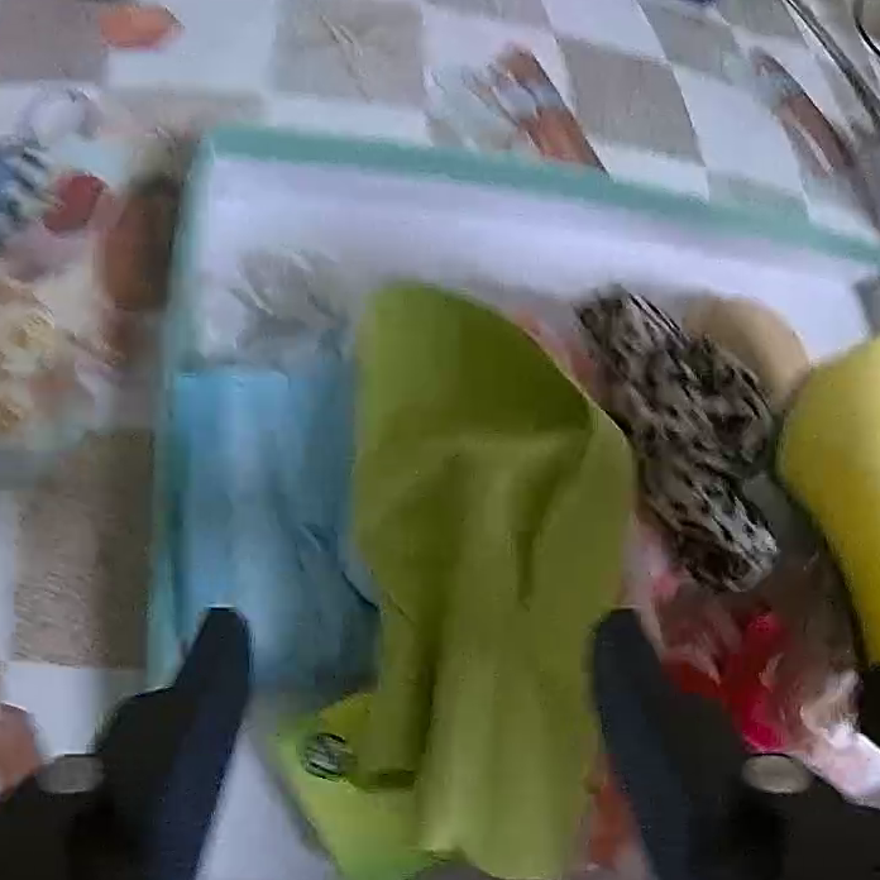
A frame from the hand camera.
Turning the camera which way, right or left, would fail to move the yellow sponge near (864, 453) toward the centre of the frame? left
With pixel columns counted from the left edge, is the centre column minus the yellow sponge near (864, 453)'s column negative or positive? negative
